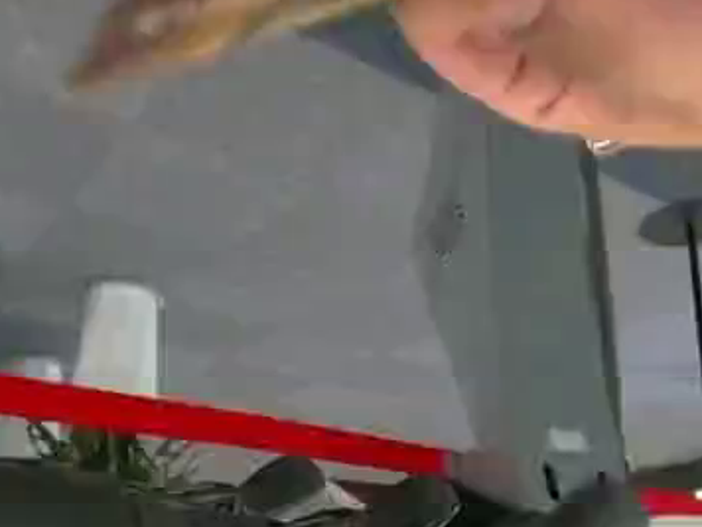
### Report the depth difference of the spot at x=111, y=332 with respect to the spot at x=66, y=117. [cm]
79 centimetres

### distance from camera to the spot at x=180, y=306? [cm]
300 centimetres

### What's the length of the vector from the spot at x=170, y=310 to the spot at x=180, y=306? [cm]
7 centimetres

